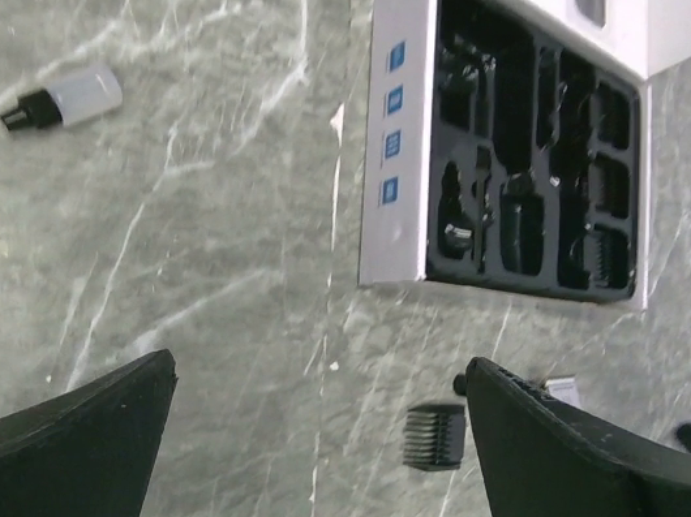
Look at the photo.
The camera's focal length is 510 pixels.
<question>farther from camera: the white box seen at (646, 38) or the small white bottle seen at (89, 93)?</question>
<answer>The white box.</answer>
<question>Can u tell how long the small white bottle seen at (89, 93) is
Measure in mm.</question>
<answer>54mm.</answer>
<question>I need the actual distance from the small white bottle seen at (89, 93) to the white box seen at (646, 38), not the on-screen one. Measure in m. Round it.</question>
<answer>0.47m.</answer>
